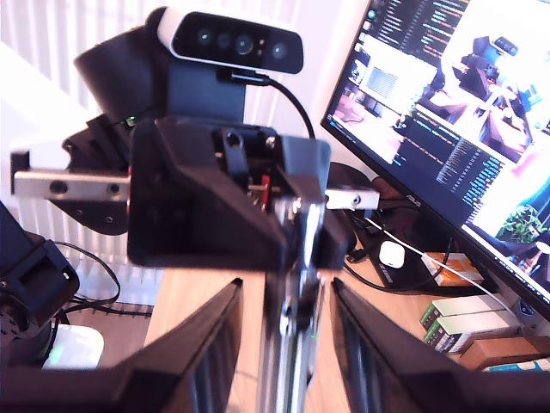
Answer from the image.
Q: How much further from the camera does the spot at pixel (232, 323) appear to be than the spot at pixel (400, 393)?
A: 3.5 cm
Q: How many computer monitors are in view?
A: one
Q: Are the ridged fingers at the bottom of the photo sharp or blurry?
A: blurry, out of focus
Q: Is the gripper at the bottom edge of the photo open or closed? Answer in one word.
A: Open
